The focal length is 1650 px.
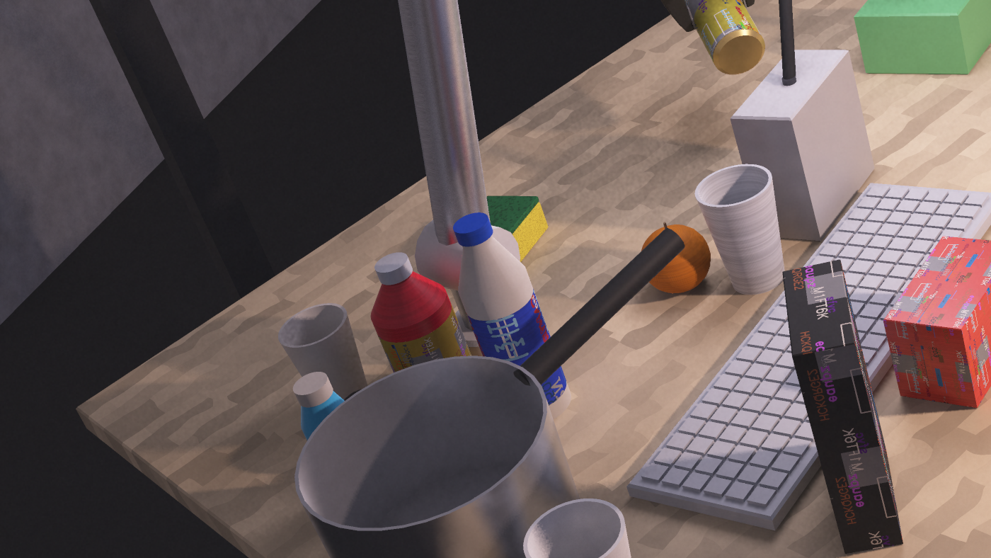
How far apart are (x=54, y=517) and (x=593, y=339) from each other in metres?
2.045

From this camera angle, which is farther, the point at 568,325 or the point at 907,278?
the point at 907,278

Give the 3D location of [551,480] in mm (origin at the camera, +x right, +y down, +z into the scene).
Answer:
(41, 148, 1207)

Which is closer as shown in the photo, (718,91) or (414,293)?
(414,293)

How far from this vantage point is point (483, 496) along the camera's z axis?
115.5 cm

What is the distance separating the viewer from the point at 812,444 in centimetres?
124.9

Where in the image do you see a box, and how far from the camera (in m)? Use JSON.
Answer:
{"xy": [841, 406], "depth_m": 1.091}

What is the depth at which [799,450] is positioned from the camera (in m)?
1.243

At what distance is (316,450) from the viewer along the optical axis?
1285 mm

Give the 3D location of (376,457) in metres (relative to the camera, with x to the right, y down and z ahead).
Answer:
(-0.097, 0.145, 1.337)

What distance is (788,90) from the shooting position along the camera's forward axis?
147.5 centimetres

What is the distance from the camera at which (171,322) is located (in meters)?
3.761

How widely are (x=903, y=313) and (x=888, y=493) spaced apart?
0.173m

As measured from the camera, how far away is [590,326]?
4.212 ft

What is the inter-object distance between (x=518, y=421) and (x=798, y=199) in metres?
0.354

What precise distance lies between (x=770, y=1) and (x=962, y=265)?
2.476ft

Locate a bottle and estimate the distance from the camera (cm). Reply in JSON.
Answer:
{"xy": [502, 304], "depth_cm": 133.7}

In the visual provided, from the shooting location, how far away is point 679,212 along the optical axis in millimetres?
1620

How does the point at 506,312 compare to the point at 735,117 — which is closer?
the point at 506,312
